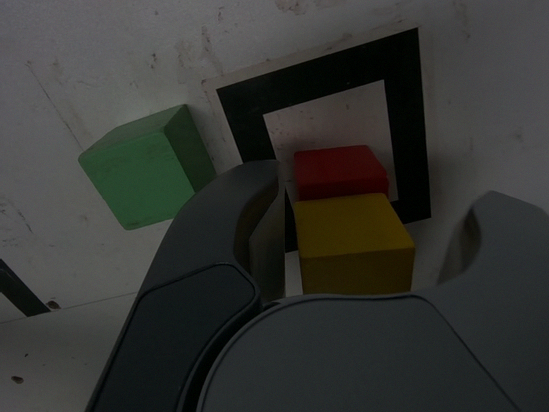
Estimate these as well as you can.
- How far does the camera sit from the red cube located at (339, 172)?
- 15.3 cm.
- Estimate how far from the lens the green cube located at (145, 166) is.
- It's 14.1 cm away.
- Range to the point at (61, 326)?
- That's 24.8 cm.
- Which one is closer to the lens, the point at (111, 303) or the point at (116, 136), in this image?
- Closer: the point at (116, 136)
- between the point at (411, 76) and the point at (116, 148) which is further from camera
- The point at (411, 76) is farther.
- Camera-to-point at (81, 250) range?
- The camera is 21.2 cm from the point at (81, 250).
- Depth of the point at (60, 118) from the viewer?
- Roughly 16.8 cm from the viewpoint.
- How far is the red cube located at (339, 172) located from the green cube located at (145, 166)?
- Around 8.5 cm.
